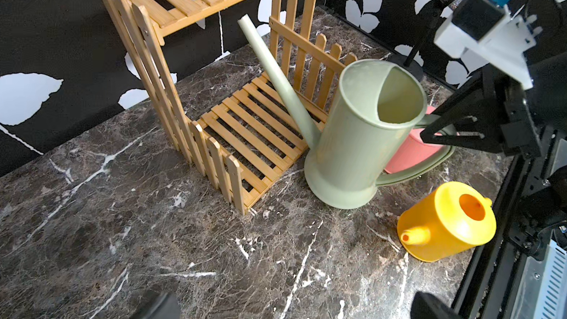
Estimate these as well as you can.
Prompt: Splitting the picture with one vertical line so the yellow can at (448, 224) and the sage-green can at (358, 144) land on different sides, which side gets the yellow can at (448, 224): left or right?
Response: right

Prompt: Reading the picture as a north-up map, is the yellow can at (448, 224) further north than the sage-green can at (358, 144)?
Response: no

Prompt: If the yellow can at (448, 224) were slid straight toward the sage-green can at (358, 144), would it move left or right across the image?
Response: left

